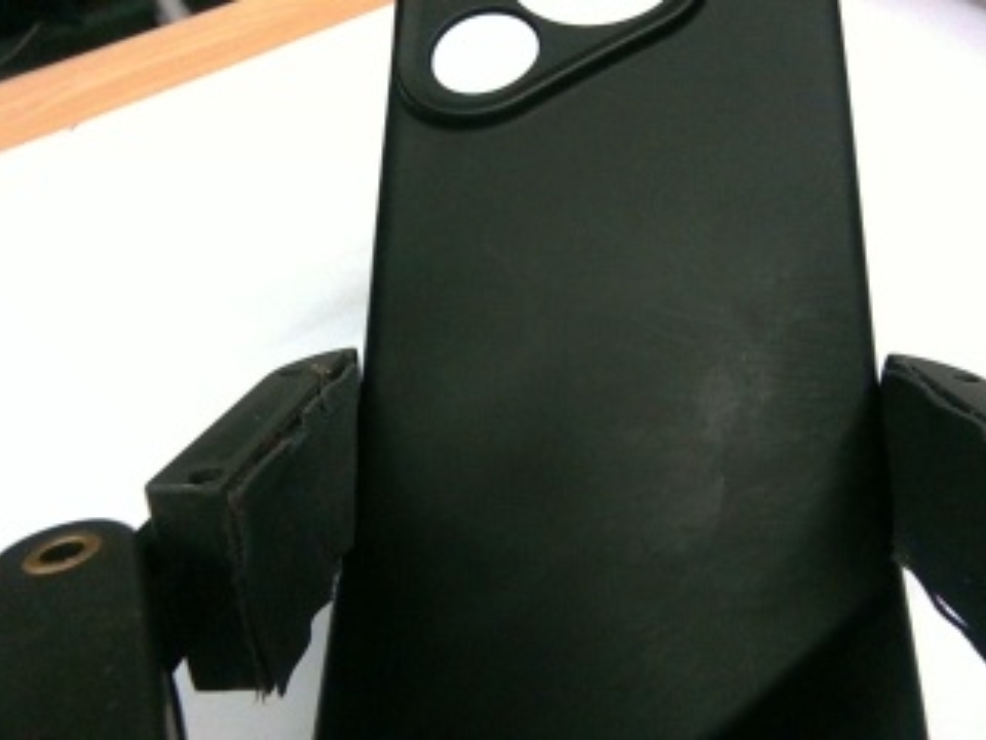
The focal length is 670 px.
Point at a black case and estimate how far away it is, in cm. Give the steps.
Pixel: (620, 578)
Endpoints: (368, 368), (873, 368)
Span in the image = 873 - 368 = 505 px
Real span ≈ 7.3 cm
Distance = focal length * real span / span in the image = 670 * 7.3 / 505 = 9.7 cm
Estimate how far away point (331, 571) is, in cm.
8.7
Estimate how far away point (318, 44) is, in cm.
31.2
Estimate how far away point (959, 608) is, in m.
0.079
